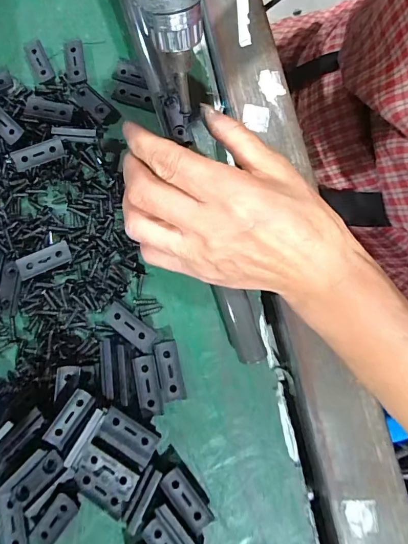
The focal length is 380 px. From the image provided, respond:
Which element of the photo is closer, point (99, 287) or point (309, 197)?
point (309, 197)

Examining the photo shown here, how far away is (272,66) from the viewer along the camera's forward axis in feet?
0.88

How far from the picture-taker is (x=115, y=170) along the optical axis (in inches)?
10.42

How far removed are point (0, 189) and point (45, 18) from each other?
0.14 meters

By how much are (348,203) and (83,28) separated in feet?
0.91

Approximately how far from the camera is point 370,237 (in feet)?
1.22

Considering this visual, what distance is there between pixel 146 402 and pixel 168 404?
14mm

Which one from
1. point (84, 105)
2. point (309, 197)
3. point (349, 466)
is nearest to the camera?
point (309, 197)

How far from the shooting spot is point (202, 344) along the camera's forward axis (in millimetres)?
282

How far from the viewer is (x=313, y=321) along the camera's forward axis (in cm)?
24.9

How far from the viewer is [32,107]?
242mm

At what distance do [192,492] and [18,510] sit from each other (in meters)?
0.10

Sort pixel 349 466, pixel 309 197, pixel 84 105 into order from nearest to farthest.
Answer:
pixel 309 197, pixel 84 105, pixel 349 466

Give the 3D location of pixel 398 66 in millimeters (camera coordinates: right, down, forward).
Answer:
(126, -136, 239)

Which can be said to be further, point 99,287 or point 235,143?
point 99,287

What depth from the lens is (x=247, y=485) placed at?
289 mm

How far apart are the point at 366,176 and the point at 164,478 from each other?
0.27m

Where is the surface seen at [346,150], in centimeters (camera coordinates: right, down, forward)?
(12.6, -11.4, 34.5)

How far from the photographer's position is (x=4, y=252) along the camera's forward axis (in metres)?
0.25

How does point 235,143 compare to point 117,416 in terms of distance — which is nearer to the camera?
point 235,143

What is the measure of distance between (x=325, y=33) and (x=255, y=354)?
34.5 cm

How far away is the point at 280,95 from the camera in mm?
268

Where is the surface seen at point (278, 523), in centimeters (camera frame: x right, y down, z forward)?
(3.9, 13.9, 29.3)
